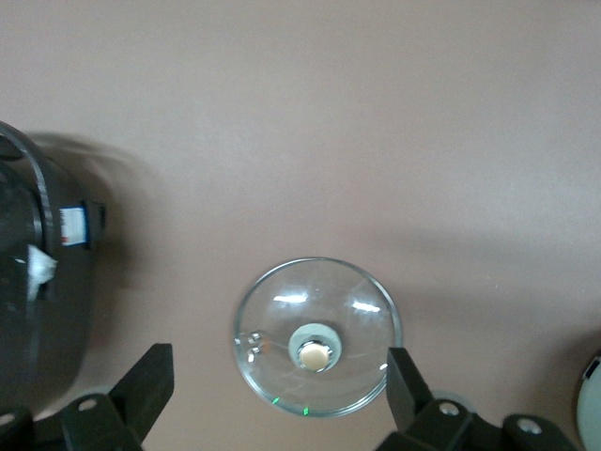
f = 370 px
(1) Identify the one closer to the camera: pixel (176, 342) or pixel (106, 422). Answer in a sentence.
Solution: Out of pixel (176, 342) and pixel (106, 422), closest to the camera is pixel (106, 422).
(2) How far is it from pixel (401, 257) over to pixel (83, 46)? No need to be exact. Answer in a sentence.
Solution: The 3D distance between pixel (401, 257) and pixel (83, 46) comes to 538 mm.
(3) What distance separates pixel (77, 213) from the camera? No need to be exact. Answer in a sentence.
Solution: The camera depth at pixel (77, 213) is 442 mm.
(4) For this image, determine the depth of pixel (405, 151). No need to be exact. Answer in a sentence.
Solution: The estimated depth of pixel (405, 151) from the camera is 500 mm.
